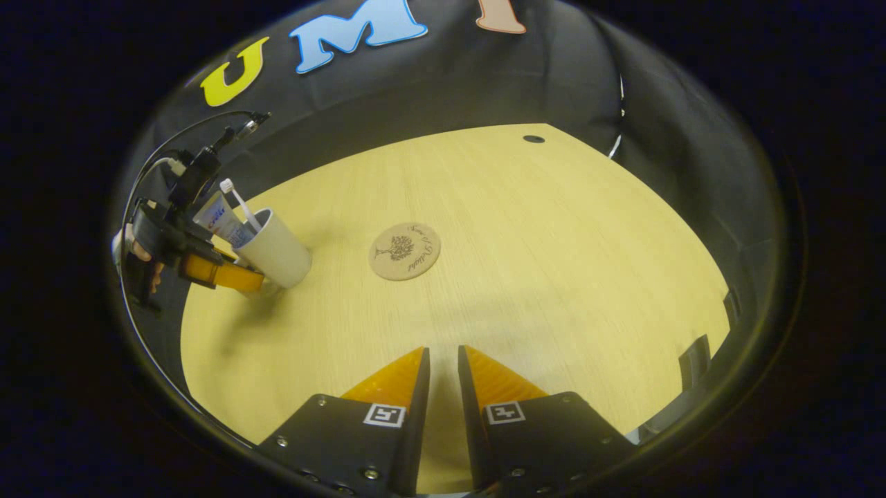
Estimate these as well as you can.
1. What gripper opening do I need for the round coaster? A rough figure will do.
0.09 meters.
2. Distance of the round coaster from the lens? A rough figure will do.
0.27 meters.
